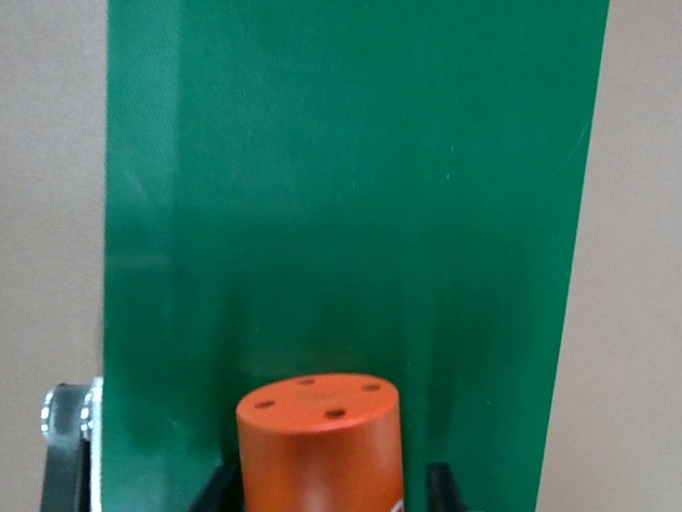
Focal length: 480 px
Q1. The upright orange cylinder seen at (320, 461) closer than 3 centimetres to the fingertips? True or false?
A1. False

